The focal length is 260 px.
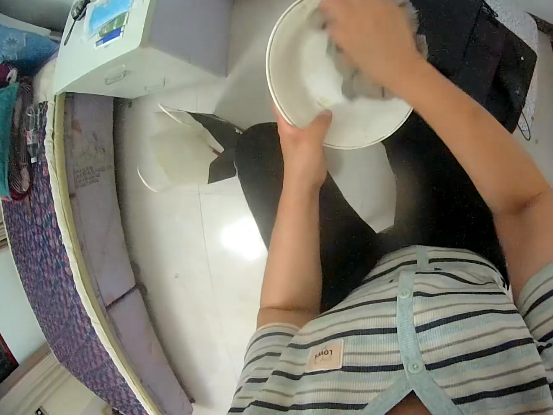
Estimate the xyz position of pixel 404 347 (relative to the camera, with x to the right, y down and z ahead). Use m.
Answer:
(0.102, 0.120, 0.173)

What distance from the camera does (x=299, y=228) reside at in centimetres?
33.0

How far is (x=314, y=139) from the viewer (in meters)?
0.277

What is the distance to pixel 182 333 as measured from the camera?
116.8 centimetres

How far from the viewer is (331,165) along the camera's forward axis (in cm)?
79.3

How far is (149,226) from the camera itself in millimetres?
1021

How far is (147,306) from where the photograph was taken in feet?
3.694

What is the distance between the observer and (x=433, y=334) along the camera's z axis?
0.535 feet

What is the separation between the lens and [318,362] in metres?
0.204

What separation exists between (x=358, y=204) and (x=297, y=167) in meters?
0.579

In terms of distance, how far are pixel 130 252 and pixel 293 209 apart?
1017 mm

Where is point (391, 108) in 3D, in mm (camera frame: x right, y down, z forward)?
(145, -129, 291)

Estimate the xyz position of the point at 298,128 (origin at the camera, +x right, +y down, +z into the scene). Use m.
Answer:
(0.023, -0.087, 0.276)

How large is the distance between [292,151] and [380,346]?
0.220 meters

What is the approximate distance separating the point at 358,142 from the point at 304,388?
283mm

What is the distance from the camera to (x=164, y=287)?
1107 mm
